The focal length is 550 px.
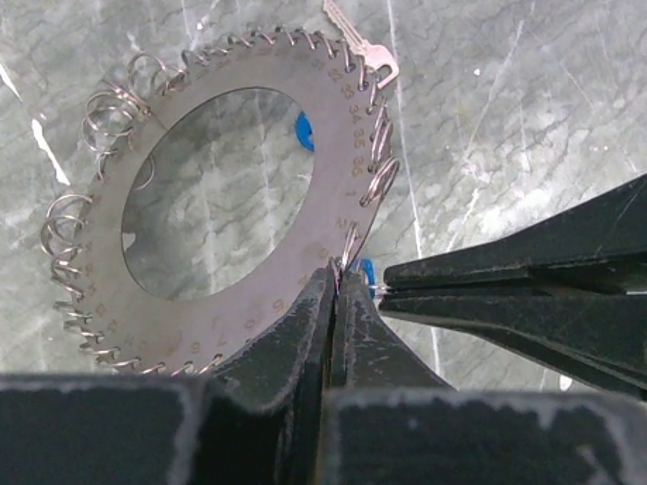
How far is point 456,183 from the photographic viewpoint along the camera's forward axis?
0.959 ft

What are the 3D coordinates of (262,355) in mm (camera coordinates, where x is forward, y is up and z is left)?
(89, -18, 9)

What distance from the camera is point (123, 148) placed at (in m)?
0.24

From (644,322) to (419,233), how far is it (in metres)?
0.19

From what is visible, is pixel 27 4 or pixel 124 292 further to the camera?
pixel 27 4

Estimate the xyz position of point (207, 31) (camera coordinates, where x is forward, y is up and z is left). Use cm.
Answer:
(26.0, 10.0, 5.4)

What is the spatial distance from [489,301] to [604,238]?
0.100ft

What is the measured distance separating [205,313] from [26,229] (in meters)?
0.10

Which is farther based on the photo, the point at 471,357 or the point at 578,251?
the point at 471,357

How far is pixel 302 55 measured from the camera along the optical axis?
19.7 cm

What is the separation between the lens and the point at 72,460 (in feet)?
0.11

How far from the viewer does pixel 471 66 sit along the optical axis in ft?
0.97

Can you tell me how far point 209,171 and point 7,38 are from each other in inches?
3.91

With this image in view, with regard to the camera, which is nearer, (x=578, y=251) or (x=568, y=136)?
(x=578, y=251)

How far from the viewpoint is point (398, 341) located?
95 millimetres

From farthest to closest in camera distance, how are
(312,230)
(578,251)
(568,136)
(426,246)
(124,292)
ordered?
(568,136)
(426,246)
(124,292)
(312,230)
(578,251)

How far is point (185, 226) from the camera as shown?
25.2cm

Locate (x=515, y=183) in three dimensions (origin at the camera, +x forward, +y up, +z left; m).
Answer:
(0.302, 0.033, -0.108)

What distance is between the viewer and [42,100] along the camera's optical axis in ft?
0.79

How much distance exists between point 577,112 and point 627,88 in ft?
0.15

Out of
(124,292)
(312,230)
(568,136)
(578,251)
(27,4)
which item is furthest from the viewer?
(568,136)

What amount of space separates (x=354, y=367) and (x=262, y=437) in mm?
38

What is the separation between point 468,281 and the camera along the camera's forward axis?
13.6 centimetres
